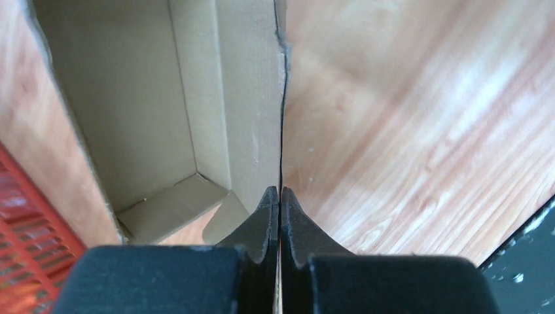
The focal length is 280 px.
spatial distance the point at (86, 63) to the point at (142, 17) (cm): 5.1
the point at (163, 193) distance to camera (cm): 26.6
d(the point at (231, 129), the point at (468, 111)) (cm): 18.2
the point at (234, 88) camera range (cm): 21.3
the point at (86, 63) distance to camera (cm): 19.2
